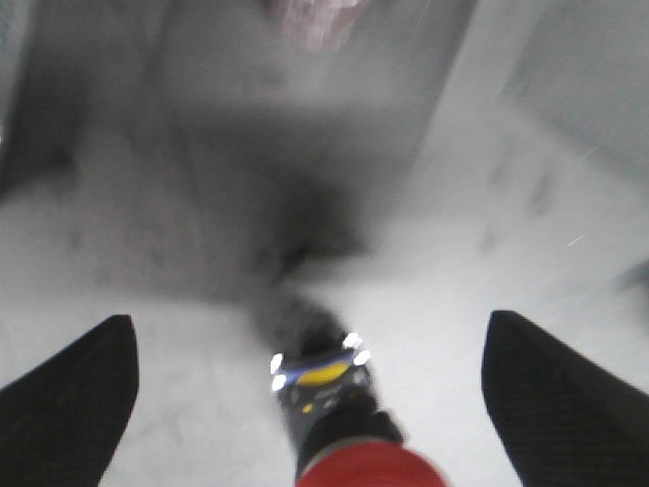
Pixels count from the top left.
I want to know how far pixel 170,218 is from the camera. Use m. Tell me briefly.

It's roughly 0.169m from the lens.

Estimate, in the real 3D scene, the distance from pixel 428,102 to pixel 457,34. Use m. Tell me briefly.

Somewhere around 0.026m.

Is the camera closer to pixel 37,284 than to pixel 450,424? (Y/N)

Y.

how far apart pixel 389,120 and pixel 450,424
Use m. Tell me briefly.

Around 0.115m, point to point.

